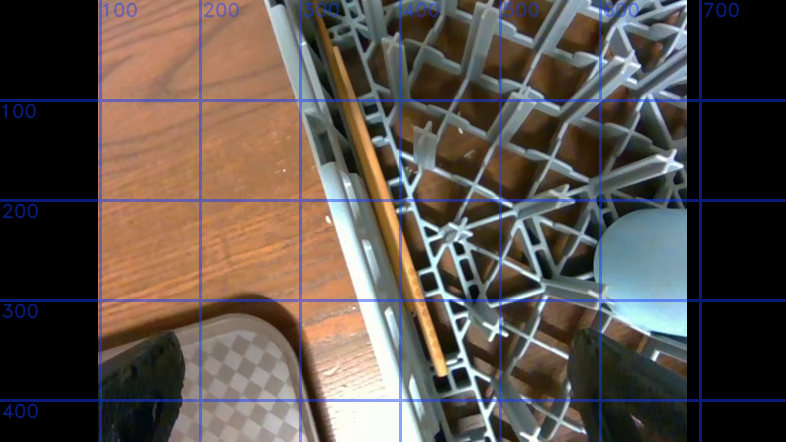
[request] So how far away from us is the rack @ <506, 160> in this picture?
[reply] 29 cm
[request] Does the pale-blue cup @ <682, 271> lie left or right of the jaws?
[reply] right
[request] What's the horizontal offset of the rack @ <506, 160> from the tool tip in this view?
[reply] right 10 cm
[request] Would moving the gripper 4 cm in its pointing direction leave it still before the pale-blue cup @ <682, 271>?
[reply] yes
